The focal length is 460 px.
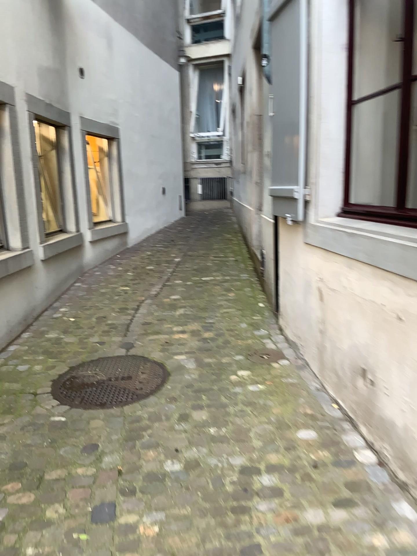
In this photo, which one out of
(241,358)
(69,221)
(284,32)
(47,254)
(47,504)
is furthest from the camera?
(69,221)

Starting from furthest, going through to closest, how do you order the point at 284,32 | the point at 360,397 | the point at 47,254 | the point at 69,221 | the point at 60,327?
the point at 69,221, the point at 47,254, the point at 60,327, the point at 284,32, the point at 360,397

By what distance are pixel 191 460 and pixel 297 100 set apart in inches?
85.0

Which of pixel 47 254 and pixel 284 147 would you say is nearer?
pixel 284 147

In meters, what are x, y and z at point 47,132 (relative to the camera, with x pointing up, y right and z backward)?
(1.35, -1.55, -4.49)

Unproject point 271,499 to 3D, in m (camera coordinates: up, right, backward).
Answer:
(-0.93, 0.26, -1.89)

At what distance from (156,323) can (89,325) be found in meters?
0.57

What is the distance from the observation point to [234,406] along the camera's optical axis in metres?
2.60

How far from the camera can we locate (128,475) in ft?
6.78

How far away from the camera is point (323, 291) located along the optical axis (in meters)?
2.73

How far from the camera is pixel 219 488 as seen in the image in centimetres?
197

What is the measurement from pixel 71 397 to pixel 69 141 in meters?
3.07

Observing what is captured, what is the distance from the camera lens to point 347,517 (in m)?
1.79

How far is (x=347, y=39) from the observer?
257 centimetres

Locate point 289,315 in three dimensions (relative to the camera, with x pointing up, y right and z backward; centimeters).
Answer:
(-33, 62, -352)

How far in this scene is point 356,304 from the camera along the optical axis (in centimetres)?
228

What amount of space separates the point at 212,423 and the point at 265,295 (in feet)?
7.08

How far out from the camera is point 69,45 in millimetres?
4883

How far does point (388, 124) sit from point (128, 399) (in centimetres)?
226

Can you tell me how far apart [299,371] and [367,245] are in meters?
1.19

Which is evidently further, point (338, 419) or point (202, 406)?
point (202, 406)

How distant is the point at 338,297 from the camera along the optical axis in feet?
8.21

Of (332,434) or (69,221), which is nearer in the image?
(332,434)
